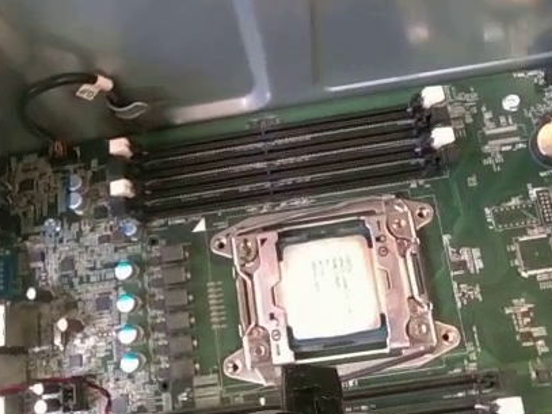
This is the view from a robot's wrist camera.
- The surface at x=288, y=46 and the surface at x=347, y=151: which one is nearer to the camera? Use a full sentence.
- For the surface at x=288, y=46 versus the surface at x=347, y=151, closer to the camera is the surface at x=288, y=46.
- i need the depth for the silver cpu cover @ x=408, y=285
(Unit: centimetres) Use a full sentence.
- The picture puts the silver cpu cover @ x=408, y=285 at a depth of 23.2 centimetres.
- Assess if the surface at x=243, y=52 is at a larger distance from the camera than the surface at x=290, y=98. (yes/no)
- No
